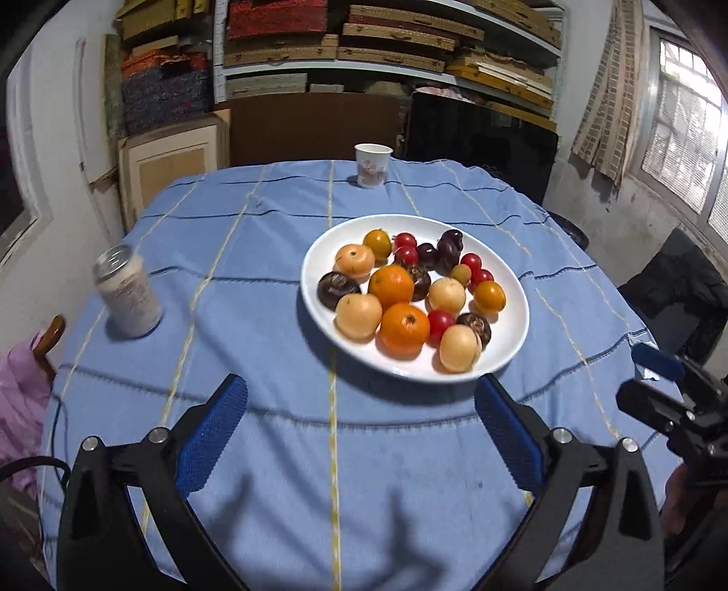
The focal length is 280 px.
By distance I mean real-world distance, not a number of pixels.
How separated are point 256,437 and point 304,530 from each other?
8.4 cm

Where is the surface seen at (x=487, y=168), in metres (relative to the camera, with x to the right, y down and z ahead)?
(0.701, -0.722, 1.301)

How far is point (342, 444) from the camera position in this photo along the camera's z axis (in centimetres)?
19.9

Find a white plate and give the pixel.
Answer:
(505,277)

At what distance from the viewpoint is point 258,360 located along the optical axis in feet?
0.793

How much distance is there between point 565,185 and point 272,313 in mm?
1888

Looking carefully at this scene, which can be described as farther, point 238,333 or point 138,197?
point 138,197

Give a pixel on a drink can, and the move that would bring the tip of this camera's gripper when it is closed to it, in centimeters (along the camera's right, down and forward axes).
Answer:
(128, 291), offset (-22.9, -4.3, 7.6)

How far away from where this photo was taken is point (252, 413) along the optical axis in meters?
0.207

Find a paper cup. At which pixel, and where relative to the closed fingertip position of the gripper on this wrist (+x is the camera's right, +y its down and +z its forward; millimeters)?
[372, 165], offset (24, -295, 367)

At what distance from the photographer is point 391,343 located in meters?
0.240

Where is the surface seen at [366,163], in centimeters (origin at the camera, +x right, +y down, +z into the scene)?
(1.4, -26.4, 49.8)

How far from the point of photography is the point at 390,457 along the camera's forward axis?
0.634 ft

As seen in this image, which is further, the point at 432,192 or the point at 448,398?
the point at 432,192

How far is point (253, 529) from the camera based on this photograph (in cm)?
13.9

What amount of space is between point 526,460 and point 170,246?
46.0cm

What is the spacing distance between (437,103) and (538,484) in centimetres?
143.9

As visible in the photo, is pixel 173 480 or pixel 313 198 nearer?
pixel 173 480

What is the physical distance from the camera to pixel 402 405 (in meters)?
0.227

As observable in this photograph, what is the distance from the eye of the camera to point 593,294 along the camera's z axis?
13.75 inches
